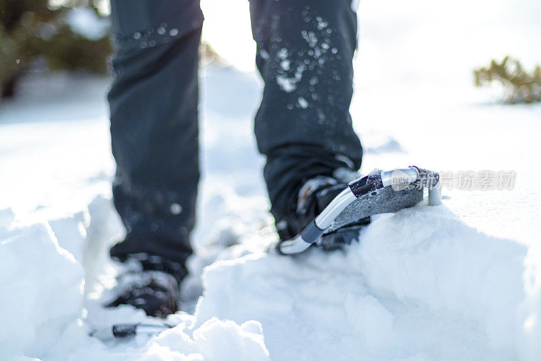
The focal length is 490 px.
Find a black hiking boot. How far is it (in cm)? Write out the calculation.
Position in the image: (315, 206)
Edges: (280, 240), (358, 176)
Apparent span = sqrt((358 - 280)^2 + (240 - 176)^2) = 101 px
Physical span: about 19.0 cm
Distance from the camera = focal length * physical span / apparent span = 490 * 19.0 / 101 = 92.2 cm
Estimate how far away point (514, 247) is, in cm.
64.9
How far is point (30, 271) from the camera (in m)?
0.784
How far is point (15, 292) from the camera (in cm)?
75.2
